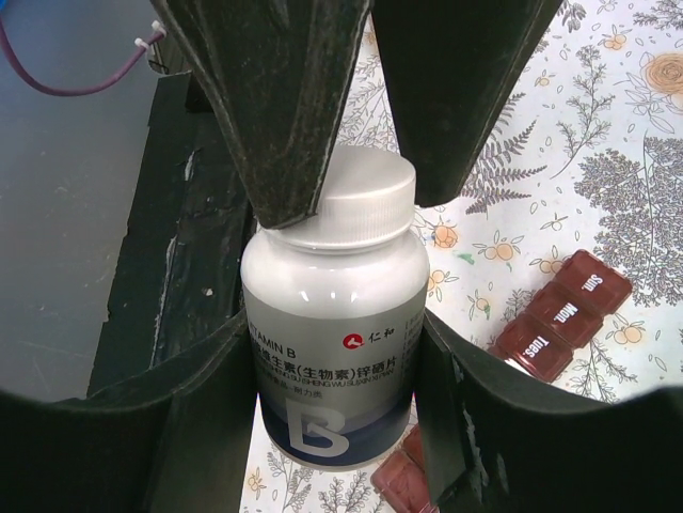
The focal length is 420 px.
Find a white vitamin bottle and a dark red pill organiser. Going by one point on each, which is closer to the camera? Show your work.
White vitamin bottle: pixel (336, 321), depth ≈ 9.7 cm
Dark red pill organiser: pixel (560, 315), depth ≈ 25.7 cm
Compare the depths: 9.7 < 25.7
Closer to the camera: white vitamin bottle
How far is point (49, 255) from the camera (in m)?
0.398
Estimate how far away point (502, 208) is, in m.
0.314
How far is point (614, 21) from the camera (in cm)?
35.1
